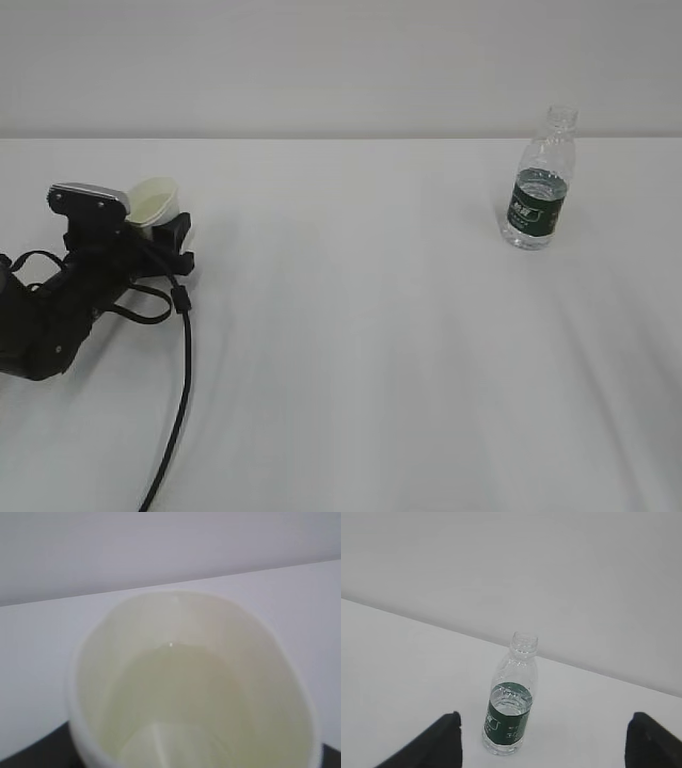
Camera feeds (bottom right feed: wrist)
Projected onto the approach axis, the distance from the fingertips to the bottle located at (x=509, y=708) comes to 22.9 centimeters.
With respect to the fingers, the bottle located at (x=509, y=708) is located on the left.
